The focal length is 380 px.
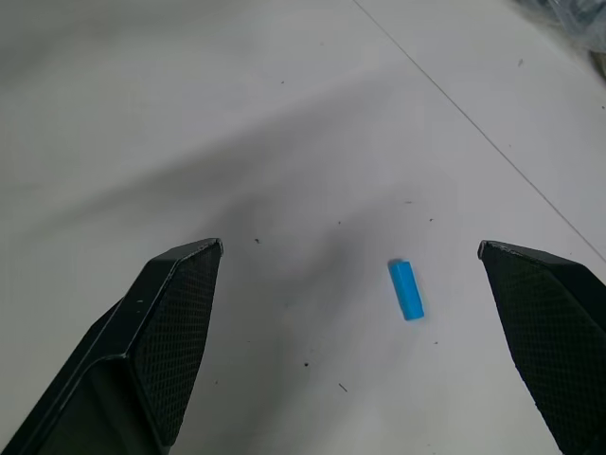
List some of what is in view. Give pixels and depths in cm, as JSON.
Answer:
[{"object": "cap", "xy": [406, 289], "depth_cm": 19.9}]

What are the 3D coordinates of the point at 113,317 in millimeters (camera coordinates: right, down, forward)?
(-32, 16, 64)

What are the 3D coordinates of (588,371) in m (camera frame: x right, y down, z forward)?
(0.050, 0.025, 0.063)

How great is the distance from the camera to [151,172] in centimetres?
20.3

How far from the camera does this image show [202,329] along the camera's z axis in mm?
86

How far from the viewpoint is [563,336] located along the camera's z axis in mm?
69

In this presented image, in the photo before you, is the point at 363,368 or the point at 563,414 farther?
the point at 363,368

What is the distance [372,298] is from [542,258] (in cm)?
13.0

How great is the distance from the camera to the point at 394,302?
20.5 centimetres

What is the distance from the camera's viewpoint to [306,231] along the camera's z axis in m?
0.21

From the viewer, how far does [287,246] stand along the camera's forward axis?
206 millimetres

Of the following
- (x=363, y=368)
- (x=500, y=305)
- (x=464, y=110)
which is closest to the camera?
(x=500, y=305)

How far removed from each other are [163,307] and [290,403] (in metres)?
0.12

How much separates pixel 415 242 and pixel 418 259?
1.2 cm

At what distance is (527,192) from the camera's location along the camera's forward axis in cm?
29.0

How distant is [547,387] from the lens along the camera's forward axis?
0.07 meters

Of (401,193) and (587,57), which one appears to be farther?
(587,57)
